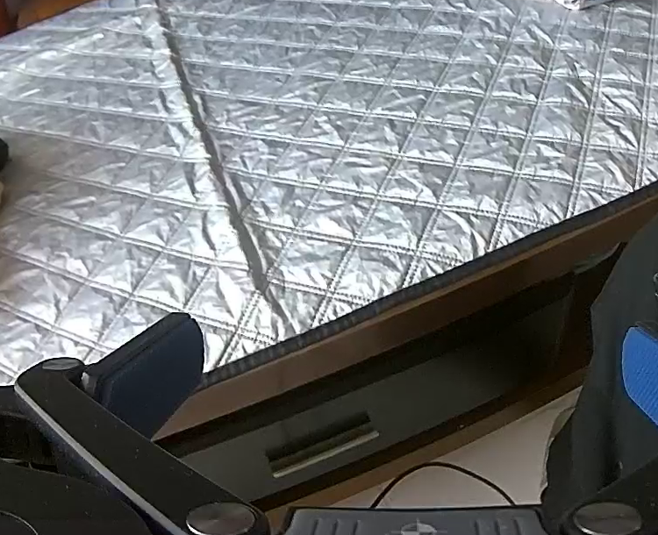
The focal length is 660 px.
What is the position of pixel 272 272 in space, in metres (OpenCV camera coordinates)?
(-0.043, 0.004, 0.495)

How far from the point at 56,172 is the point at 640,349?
608 mm

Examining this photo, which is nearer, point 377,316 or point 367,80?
point 377,316

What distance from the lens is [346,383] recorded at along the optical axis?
54.8 centimetres

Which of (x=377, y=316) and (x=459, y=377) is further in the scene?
(x=459, y=377)

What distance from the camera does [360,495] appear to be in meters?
0.706

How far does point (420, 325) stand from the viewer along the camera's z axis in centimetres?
49.1

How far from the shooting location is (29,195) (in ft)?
1.980

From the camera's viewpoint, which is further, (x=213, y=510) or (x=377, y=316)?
(x=377, y=316)

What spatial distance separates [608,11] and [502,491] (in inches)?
22.65

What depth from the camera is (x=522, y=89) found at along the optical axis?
583mm

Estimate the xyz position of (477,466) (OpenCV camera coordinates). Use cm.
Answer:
(17.1, 24.2, 75.0)

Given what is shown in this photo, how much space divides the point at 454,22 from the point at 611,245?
32.7 cm

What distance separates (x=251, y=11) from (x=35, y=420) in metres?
0.752

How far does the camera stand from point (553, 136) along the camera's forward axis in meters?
0.535

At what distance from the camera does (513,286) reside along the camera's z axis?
494 millimetres

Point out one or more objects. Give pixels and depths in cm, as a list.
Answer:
- silver quilted cover (384, 113): 59.1 cm

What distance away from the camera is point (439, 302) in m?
0.478
